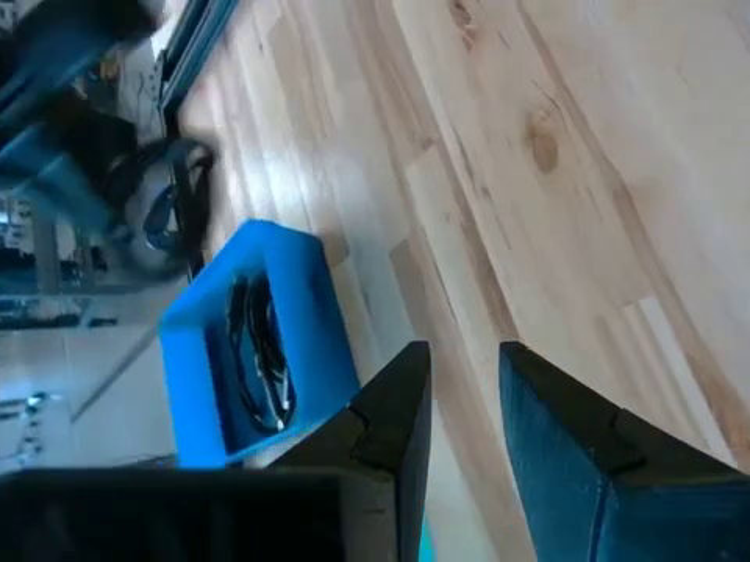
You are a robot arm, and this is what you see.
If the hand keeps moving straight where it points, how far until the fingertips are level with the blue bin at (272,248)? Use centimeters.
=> 31.8 cm
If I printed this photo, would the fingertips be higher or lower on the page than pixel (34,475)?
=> higher
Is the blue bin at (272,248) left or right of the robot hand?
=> left
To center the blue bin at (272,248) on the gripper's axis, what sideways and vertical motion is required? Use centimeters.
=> left 13.3 cm, down 6.2 cm
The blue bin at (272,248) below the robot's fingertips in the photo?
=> no
